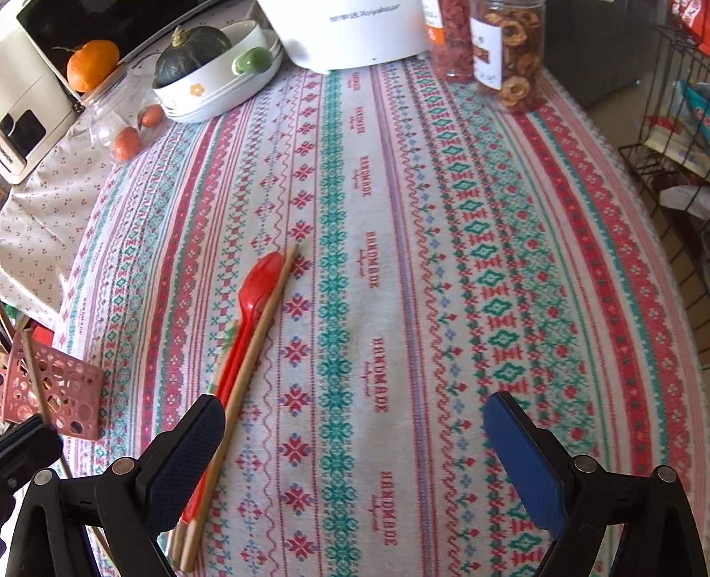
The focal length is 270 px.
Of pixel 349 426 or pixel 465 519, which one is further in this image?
pixel 349 426

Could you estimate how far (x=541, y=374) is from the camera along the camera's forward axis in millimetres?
146

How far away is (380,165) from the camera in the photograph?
23.0cm

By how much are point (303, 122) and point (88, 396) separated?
0.320 meters

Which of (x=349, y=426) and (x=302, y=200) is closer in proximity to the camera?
(x=349, y=426)

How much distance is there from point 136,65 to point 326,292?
17.59 inches

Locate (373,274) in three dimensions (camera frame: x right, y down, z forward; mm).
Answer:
(11, -14, 196)

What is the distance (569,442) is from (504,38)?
0.260 m

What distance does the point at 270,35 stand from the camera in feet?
0.958

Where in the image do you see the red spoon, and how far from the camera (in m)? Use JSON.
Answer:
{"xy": [255, 292], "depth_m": 0.203}

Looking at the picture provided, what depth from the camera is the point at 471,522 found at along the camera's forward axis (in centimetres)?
12.5

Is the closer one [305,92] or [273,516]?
[273,516]

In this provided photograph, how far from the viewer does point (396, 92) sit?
0.864 ft

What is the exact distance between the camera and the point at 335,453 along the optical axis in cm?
15.8

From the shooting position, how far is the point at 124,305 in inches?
9.83

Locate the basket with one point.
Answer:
[53, 394]

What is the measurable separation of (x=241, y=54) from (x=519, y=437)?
0.401 metres

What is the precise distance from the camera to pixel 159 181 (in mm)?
309

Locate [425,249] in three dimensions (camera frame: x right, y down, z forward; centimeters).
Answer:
(4.2, -3.0, 19.3)
